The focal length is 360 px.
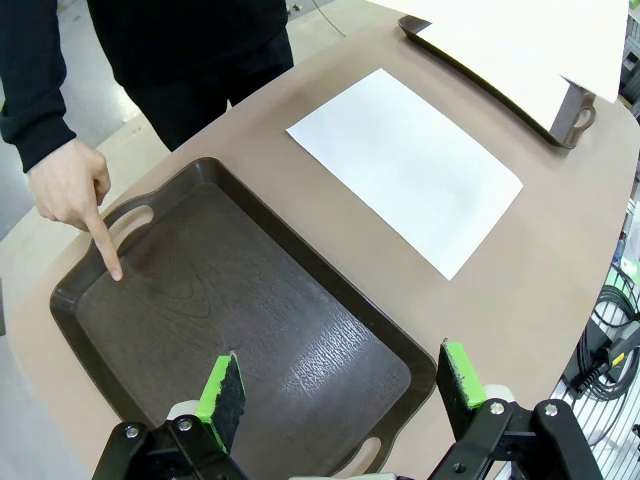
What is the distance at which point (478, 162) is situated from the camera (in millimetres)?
495

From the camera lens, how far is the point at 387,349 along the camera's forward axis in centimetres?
38.7

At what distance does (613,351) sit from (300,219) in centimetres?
62.8

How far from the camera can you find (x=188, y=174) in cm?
43.0

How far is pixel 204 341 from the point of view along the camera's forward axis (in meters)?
0.376

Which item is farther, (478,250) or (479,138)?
(479,138)

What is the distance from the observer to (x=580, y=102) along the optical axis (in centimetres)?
57.6

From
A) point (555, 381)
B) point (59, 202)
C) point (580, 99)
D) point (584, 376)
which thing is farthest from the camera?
point (580, 99)

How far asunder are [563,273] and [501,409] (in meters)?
0.466

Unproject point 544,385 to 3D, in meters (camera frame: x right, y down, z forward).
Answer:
(0.293, 0.185, 0.382)

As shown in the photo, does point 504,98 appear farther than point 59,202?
Yes

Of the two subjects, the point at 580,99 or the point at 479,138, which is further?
the point at 580,99

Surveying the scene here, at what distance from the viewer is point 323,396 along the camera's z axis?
0.364 metres

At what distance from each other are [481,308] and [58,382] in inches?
21.23

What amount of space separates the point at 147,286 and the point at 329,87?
0.388 metres

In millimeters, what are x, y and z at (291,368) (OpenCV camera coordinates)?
(-30, 134, 373)

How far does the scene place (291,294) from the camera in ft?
1.318

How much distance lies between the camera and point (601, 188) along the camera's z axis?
0.507 metres

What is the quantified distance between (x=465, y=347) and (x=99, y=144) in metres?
1.721

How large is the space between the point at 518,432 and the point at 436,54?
25.23 inches

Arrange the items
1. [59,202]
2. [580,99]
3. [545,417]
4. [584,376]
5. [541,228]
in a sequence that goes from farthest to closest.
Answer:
[580,99], [584,376], [541,228], [59,202], [545,417]

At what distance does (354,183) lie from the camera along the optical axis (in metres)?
0.464

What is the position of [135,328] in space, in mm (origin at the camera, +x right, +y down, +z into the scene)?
(-213, 98, 374)
